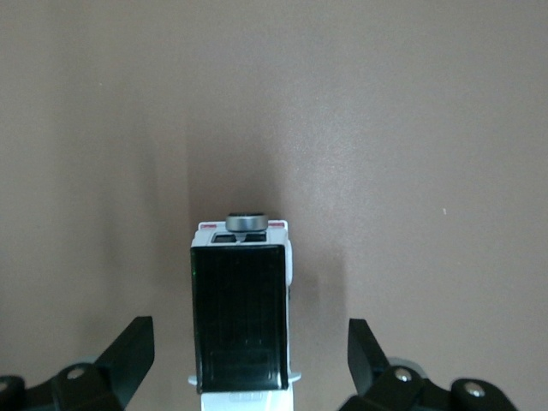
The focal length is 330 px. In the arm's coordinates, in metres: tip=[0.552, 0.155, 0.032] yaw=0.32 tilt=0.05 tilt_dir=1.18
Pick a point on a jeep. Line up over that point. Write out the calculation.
Jeep: at (240, 318)
Spot straight below the gripper: (254, 327)
Offset right in the picture ≈ -0.006 m
Offset up in the picture ≈ 0.014 m
Picture right, in the arm's axes = (cos(yaw), sin(yaw)) = (cos(0.32), sin(0.32)) = (0.949, 0.315)
Picture up, in the arm's axes = (-sin(yaw), cos(yaw)) = (-0.315, 0.949)
Move = offset right × picture right + offset up × picture up = -0.006 × (0.949, 0.315) + 0.014 × (-0.315, 0.949) = (-0.010, 0.011) m
Goal = tip + move = (0.552, 0.155) + (-0.010, 0.011) = (0.542, 0.166) m
Length of the move = √((-0.010)² + 0.011²) = 0.015 m
Already lined up (within 0.02 m)? 0.015 < 0.02, so yes
